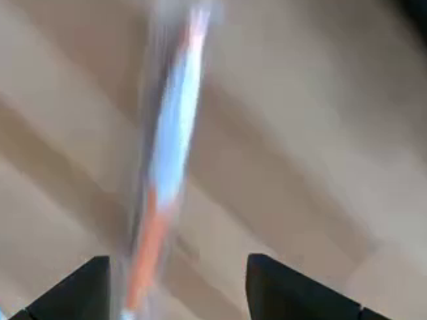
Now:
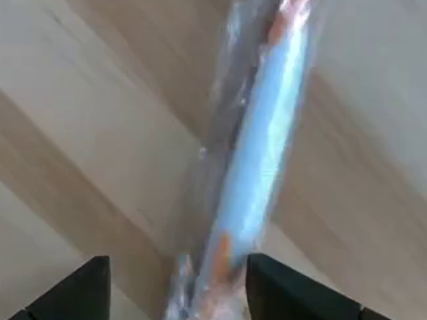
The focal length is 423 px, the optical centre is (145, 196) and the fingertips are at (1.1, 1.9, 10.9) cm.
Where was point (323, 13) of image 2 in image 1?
[215, 34]
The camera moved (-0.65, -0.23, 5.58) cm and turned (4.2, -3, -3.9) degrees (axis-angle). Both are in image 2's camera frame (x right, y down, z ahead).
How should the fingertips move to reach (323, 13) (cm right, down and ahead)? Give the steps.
In image 1: (215, 34)
Lens distortion: small
Corrected for the turn = (215, 34) rotated by (-4.2, 3, 3.9) degrees = (246, 73)
Disparity in x = 246 - 323 = -77 px
Pixels from centre = 246 - 145 = 101 px
Depth = (focal length * move right - pixels from centre * move ahead) / disparity = (423 * (-0.65) - 101 * 5.58) / (-77) = (-274.95 - 563.58) / (-77) = -838.53 / (-77) = 10.9 cm
Right of the camera = (x - centre x) * depth / focal length = (323 - 145) * 10.9 / 423 = 4.6 cm
Down from the camera = (y - centre y) * depth / focal length = (13 - 196) * 10.9 / 423 = -4.7 cm
Offset = (right, down, depth) - fingertips = (4.6, -4.7, 10.9) - (1.1, 1.9, 10.9) = (3.5, -6.6, 0.0) cm
Is that point where the fingertips would close? no
